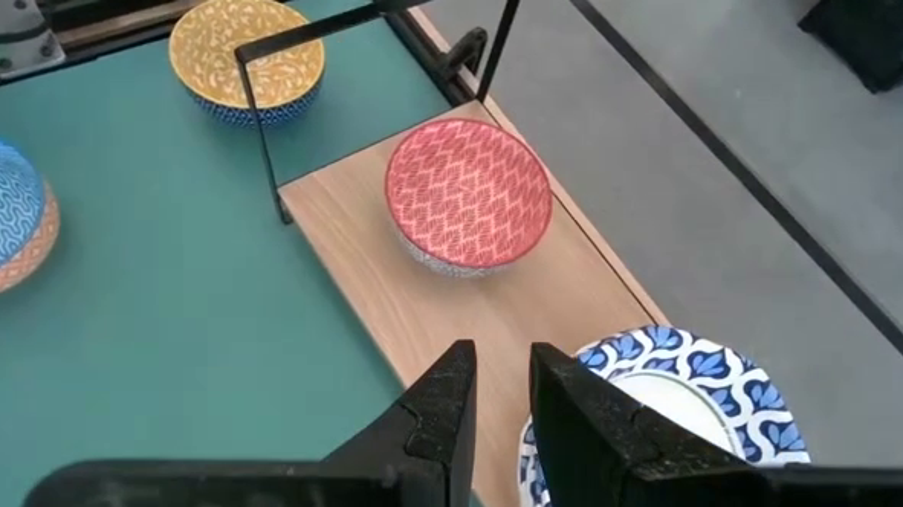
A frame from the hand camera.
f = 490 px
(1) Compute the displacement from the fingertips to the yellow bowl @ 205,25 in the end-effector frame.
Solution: 21.0 centimetres left, 10.6 centimetres up, 33.6 centimetres forward.
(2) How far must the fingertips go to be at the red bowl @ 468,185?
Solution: 28.2 centimetres.
